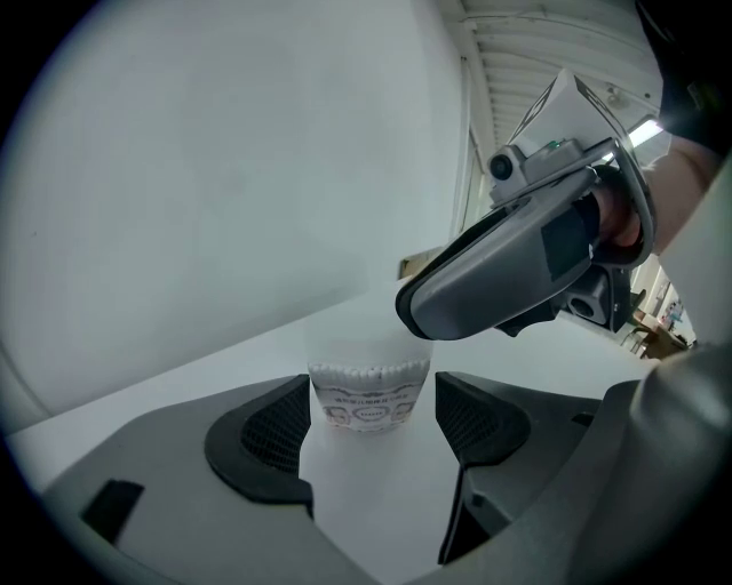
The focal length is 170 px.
Estimate the distance between the camera and the spot at column 265, row 359.

The spot at column 265, row 359 sits about 0.176 m away.

What's the range from the camera to the spot at column 387, row 374?

It's 0.083 m away.

What's the distance from my viewpoint to the spot at column 313, row 273?

I'd say 0.379 m.

